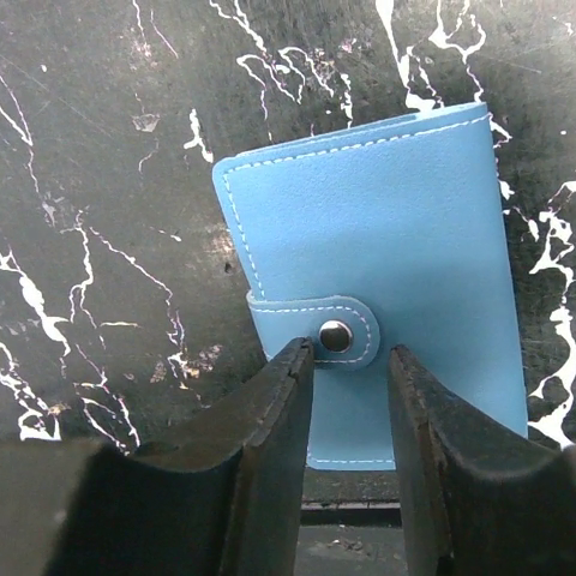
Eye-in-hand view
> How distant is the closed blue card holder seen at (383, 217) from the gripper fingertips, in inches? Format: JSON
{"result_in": 1.6}
